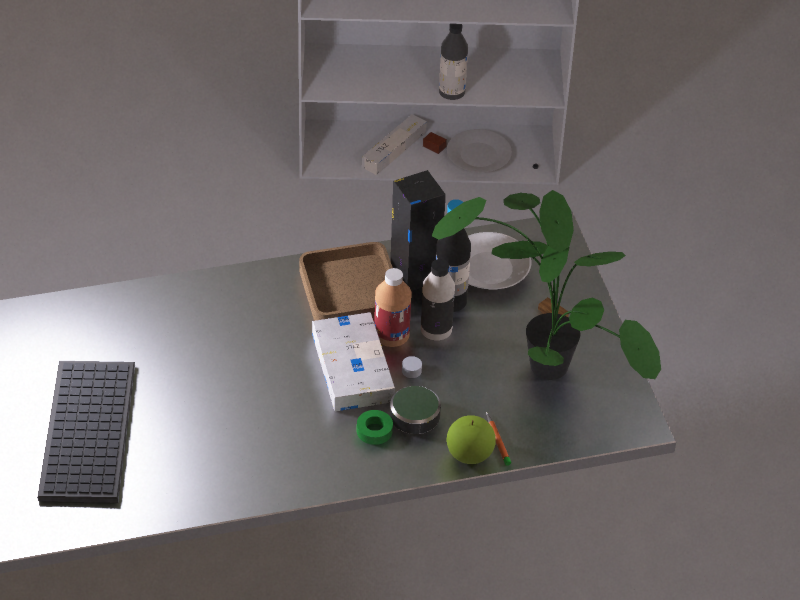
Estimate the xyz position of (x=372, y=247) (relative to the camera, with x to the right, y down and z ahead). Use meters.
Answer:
(-0.050, -0.095, 3.759)

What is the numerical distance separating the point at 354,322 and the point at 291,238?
1.35m

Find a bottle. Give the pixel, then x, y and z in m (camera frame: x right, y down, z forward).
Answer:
(393, 309), at (-0.011, 0.016, 3.551)

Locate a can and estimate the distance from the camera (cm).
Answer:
(415, 409), 347.1 cm

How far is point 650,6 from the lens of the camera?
18.365ft

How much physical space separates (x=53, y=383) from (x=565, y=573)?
1.25m

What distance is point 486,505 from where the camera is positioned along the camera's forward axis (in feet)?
14.36

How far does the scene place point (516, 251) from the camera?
343.7cm

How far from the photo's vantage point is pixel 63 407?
3476mm

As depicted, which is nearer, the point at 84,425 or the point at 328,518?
the point at 84,425

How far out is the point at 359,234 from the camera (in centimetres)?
494.4

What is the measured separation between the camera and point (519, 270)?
3.74 m

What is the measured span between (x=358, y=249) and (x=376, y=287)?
86mm

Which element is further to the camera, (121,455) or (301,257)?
(301,257)

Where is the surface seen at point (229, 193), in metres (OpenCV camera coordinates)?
(-0.414, -0.258, 5.032)

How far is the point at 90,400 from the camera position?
3492 mm

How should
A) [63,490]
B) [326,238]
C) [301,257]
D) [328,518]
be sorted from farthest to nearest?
[326,238], [328,518], [301,257], [63,490]

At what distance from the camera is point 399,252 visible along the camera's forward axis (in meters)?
3.68

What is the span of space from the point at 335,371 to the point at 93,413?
41.3 centimetres
